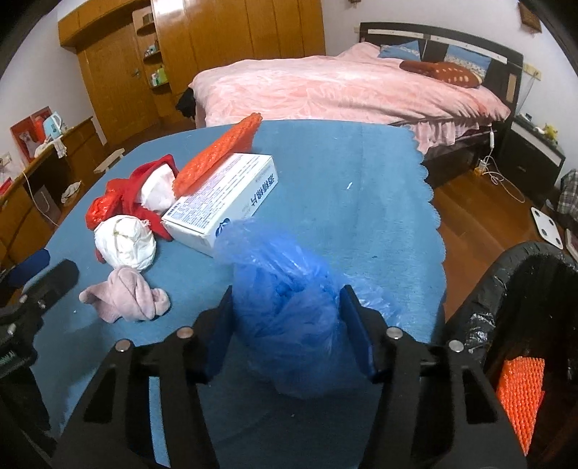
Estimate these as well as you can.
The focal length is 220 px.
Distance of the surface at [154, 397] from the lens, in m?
Roughly 0.091 m
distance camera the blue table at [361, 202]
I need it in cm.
Roughly 18.6 cm
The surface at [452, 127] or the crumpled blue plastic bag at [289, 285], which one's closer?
The crumpled blue plastic bag at [289, 285]
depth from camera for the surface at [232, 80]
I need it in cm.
Roughly 52.0 cm
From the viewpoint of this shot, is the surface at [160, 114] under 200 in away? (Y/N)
Y
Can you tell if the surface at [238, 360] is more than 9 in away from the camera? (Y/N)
N
